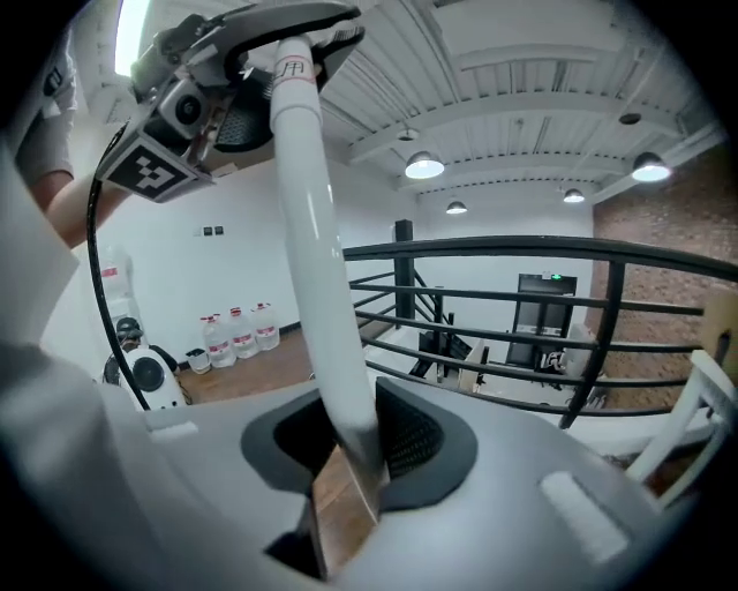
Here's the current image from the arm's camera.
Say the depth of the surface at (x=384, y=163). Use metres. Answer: 3.32 m.
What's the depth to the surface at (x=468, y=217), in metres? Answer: 4.59 m.
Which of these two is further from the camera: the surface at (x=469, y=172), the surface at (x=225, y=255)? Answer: The surface at (x=469, y=172).
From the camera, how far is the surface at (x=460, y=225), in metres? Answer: 4.79 m.
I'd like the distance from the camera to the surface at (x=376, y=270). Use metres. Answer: 3.72 m.
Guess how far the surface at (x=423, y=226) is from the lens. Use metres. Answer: 5.50 m.
